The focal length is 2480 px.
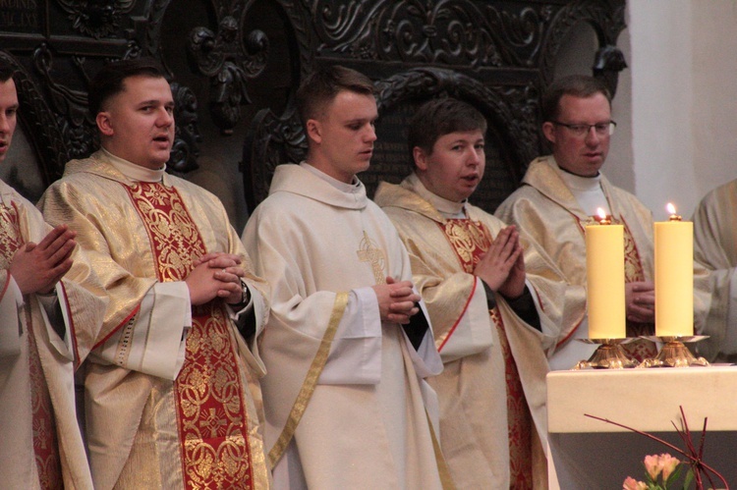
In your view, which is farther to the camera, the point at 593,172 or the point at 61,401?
the point at 593,172

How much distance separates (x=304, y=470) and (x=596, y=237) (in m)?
4.58

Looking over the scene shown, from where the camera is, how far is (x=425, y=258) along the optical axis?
11.4 metres

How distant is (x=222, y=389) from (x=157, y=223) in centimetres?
71

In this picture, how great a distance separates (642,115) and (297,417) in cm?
661

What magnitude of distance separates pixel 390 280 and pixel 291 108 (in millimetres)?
2700

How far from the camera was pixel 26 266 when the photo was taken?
26.1ft

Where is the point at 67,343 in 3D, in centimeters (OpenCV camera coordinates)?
(-101, 33, 830)

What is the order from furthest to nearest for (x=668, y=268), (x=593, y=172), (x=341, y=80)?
(x=593, y=172)
(x=341, y=80)
(x=668, y=268)

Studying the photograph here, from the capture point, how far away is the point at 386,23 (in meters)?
13.5

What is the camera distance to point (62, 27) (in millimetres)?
10883

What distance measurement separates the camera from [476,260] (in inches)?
454

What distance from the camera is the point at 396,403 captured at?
10203 millimetres

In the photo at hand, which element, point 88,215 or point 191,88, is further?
point 191,88

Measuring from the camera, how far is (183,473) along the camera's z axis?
889cm

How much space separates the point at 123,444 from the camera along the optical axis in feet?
28.4

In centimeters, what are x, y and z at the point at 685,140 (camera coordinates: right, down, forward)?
(210, -69, 1644)

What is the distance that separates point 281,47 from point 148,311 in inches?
162

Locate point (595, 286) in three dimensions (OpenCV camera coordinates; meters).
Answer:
(0.49, 0.09, 5.36)

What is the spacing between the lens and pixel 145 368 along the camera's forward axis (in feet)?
28.7

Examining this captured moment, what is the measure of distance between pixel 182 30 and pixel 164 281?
3.07m

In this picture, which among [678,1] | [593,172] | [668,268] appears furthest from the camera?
[678,1]

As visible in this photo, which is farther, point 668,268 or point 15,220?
point 15,220
